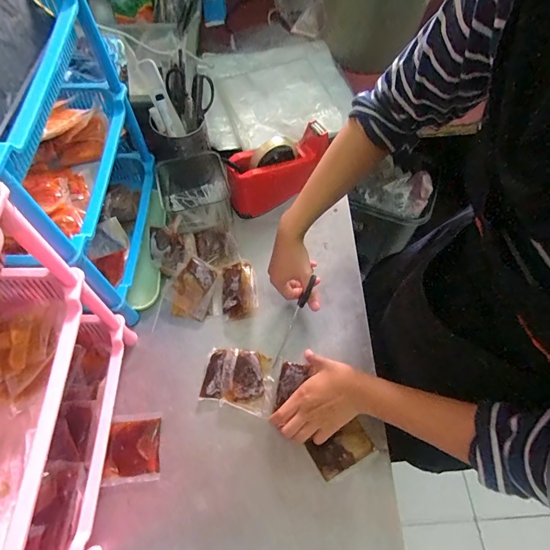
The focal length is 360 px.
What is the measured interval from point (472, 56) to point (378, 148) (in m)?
0.169

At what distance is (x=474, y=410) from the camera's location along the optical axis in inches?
13.49

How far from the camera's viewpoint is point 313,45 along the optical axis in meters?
0.815

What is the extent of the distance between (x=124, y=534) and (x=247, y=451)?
176 mm

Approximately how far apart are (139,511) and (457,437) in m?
0.397

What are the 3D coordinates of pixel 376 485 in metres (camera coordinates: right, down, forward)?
(0.132, 0.273, 0.463)

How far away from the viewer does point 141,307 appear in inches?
22.98

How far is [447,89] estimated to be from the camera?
34.3cm

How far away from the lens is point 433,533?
1.102 meters

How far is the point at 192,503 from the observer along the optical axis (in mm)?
470

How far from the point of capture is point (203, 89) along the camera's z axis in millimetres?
583

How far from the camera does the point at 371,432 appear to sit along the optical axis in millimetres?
494

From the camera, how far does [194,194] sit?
27.46 inches

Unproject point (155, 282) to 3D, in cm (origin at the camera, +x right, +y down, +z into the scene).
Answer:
(-20.3, 1.2, 60.3)

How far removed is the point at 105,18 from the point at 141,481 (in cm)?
91.3

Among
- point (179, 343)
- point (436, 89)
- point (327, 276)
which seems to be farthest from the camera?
point (327, 276)

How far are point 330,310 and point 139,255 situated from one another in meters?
0.328

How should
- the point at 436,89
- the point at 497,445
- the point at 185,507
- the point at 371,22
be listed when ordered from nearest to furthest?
the point at 497,445 → the point at 436,89 → the point at 185,507 → the point at 371,22

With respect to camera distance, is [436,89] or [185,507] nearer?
[436,89]

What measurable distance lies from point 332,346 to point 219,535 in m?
0.295

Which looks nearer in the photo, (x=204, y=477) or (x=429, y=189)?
(x=204, y=477)

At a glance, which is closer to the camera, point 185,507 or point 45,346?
point 45,346

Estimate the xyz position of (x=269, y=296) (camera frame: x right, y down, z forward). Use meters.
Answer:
(-0.009, 0.037, 0.605)
